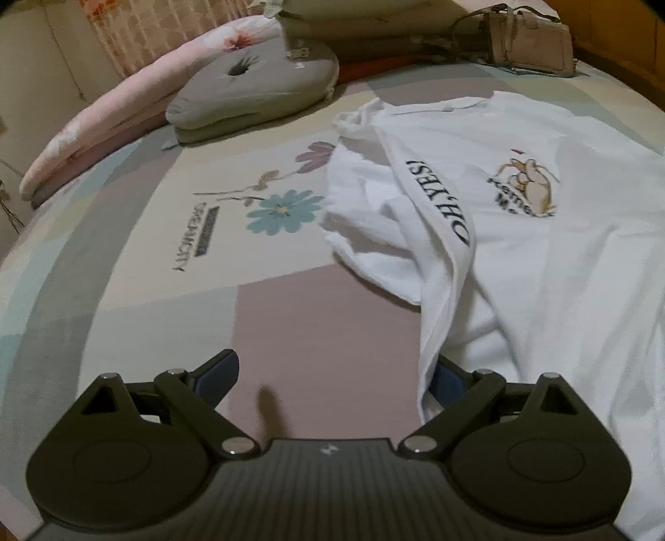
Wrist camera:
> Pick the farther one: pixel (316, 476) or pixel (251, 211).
pixel (251, 211)
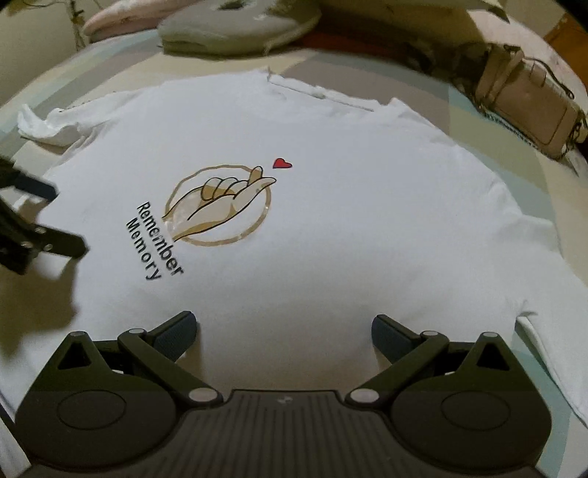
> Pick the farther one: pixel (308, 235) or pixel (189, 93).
pixel (189, 93)
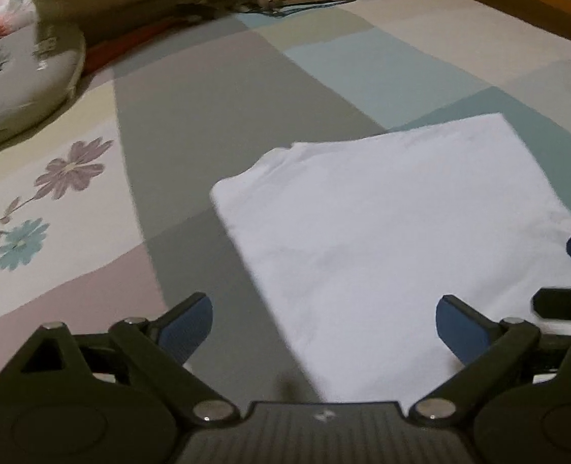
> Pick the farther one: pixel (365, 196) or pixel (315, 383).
pixel (365, 196)
